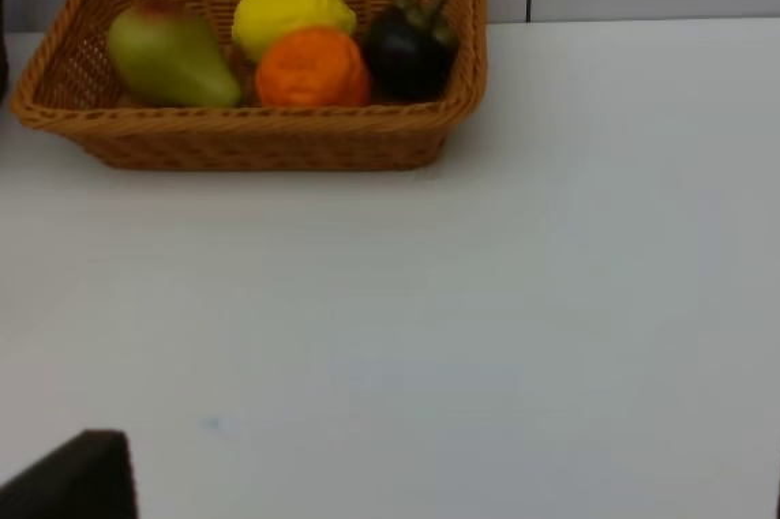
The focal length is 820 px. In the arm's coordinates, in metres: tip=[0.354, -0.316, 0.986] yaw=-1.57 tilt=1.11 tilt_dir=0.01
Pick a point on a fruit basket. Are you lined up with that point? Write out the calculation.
Fruit basket: pixel (261, 147)
Spot straight below the gripper: below the picture
Error right in the picture: about -0.120 m
Error up in the picture: about 0.349 m
Picture right, in the arm's axes = (cos(yaw), sin(yaw)) = (cos(-1.57), sin(-1.57)) = (0.001, -1.000)
Picture up, in the arm's axes = (-sin(yaw), cos(yaw)) = (1.000, 0.001)
Move = error right * picture right + error up * picture up = -0.120 * (0.001, -1.000) + 0.349 * (1.000, 0.001) = (0.349, 0.120) m
Goal = tip + move = (0.354, -0.316) + (0.349, 0.120) = (0.703, -0.196) m
Length of the move = sqrt(0.349^2 + 0.120^2) = 0.369 m
Lined up (within 0.02 m)? 0.369 >= 0.02, so no
